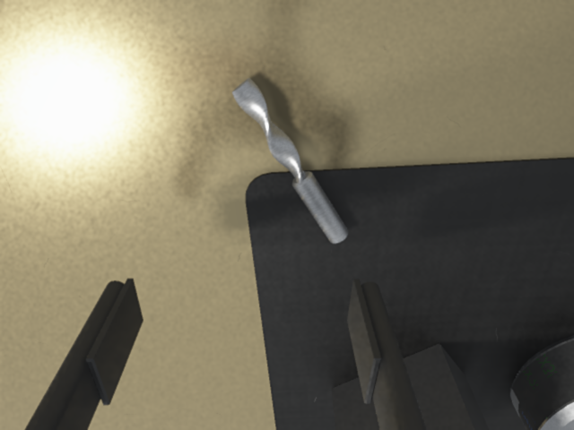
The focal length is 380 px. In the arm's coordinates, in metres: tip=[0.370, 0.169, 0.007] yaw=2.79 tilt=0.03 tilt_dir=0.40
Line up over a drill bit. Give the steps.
Drill bit: at (291, 159)
Spot straight below the gripper: (254, 233)
Gap right in the image ≈ 0.015 m
Gap up in the image ≈ 0.038 m
Image right, in the arm's axes = (cos(yaw), sin(yaw)) = (cos(2.79), sin(2.79)) = (-0.939, 0.344)
Image up, in the arm's axes = (-sin(yaw), cos(yaw)) = (-0.344, -0.939)
Move = gap right × image right + gap up × image up = 0.015 × (-0.939, 0.344) + 0.038 × (-0.344, -0.939) = (-0.027, -0.031) m
Goal = tip + move = (0.370, 0.169) + (-0.027, -0.031) = (0.343, 0.138) m
Length of the move = √((-0.027)² + (-0.031)²) = 0.041 m
Lined up before moving (within 0.02 m)? 0.041 ≥ 0.02, so no
